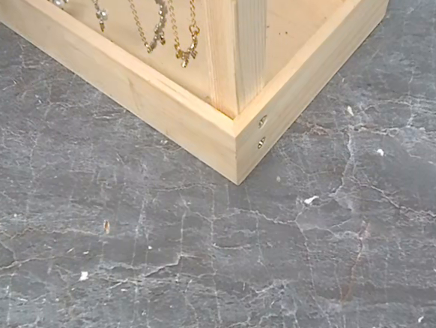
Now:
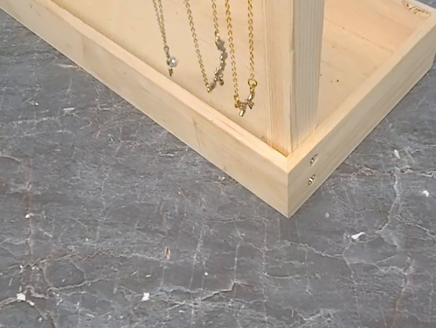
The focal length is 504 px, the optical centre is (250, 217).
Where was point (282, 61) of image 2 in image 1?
[222, 11]
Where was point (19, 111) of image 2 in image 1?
out of view
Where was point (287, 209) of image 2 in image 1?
[236, 176]
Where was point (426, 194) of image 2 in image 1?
[381, 152]
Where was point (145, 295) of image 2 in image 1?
[83, 274]
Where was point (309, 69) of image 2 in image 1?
[254, 19]
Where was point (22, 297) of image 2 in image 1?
out of view
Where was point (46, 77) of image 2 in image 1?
out of view
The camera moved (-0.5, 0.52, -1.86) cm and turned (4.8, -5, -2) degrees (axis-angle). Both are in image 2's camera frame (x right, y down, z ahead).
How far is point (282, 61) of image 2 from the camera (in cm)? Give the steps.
In image 1: (222, 11)
Lens distortion: small, but non-square pixels can throw off triangulation
Depth by eye ≈ 22.5 cm
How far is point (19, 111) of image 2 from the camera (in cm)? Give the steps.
In image 1: out of view, so can't triangulate
Depth by eye ≈ 33.8 cm
